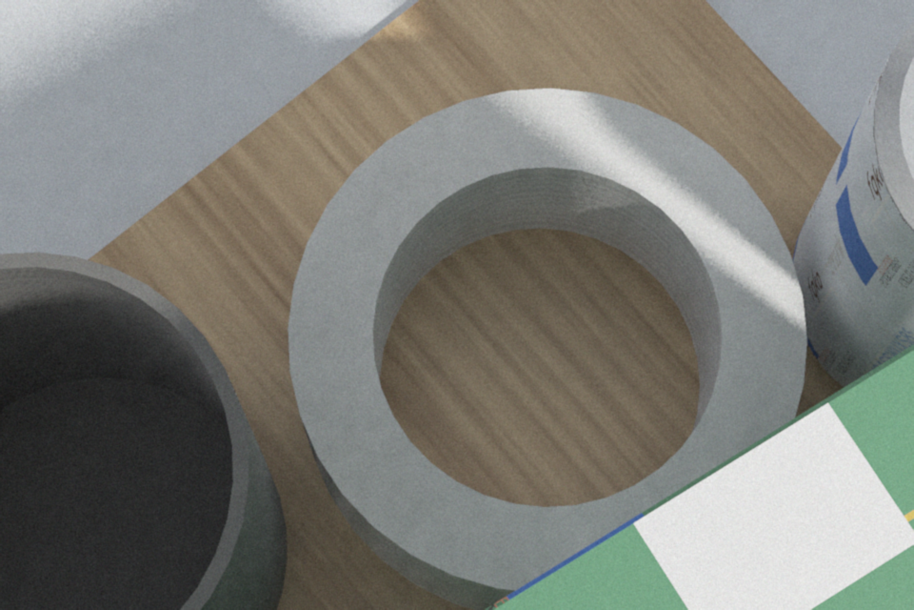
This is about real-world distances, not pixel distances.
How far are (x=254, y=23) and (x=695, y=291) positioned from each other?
133 mm

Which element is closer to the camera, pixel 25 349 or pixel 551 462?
pixel 25 349

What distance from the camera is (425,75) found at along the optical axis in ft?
1.862

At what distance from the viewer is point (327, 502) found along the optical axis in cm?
54.1

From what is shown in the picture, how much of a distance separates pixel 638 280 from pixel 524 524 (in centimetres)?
8.7

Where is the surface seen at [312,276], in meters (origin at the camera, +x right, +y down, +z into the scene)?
(-0.032, -0.006, 0.505)

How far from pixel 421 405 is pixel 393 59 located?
0.087m

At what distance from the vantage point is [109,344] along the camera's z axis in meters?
0.509

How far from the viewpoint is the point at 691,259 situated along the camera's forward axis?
1.690 feet

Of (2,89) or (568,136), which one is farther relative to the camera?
(2,89)

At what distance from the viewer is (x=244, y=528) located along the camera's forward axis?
441 millimetres

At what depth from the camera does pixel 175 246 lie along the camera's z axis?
1.827ft

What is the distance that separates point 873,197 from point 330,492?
0.498 ft

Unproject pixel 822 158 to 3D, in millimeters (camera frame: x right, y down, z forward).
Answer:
(89, -36, 562)

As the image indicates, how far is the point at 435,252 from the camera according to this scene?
0.544m

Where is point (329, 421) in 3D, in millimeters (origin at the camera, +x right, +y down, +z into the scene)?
(-27, 25, 497)

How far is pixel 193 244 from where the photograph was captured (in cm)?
55.7

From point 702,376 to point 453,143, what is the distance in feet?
0.275

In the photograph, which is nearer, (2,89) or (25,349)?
(25,349)

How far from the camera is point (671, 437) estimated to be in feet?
1.788

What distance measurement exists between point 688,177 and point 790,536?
0.581 ft
